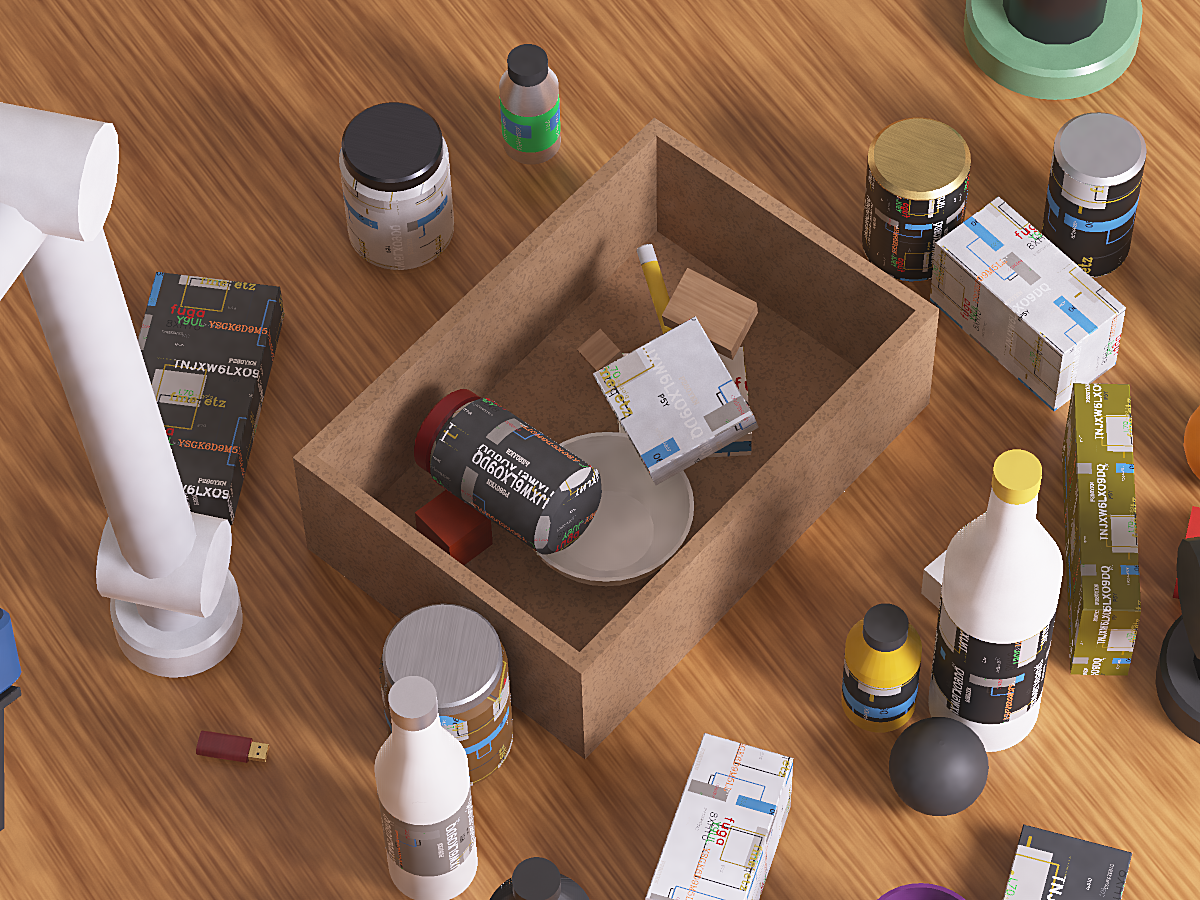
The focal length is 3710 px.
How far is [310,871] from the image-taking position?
2.49 m

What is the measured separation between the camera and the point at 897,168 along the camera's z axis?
8.722 ft

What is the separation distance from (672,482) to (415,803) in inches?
14.60

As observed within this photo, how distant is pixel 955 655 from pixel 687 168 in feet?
1.45

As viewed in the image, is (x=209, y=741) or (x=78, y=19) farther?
(x=78, y=19)

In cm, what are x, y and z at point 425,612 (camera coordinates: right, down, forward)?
(-11.6, 10.8, 245.9)

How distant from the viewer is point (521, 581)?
8.541 ft

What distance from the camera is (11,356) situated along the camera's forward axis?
2.72 m

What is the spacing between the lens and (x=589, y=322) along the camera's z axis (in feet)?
8.93

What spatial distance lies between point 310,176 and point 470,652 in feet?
1.68

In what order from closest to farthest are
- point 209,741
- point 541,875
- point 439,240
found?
point 541,875 < point 209,741 < point 439,240

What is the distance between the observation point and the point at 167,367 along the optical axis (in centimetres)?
266.4

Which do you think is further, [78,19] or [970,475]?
[78,19]

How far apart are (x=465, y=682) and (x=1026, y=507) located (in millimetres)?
392

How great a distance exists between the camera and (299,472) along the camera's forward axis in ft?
8.31

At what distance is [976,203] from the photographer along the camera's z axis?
2777 millimetres

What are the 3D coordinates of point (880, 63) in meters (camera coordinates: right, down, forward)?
(0.215, -0.297, 2.849)
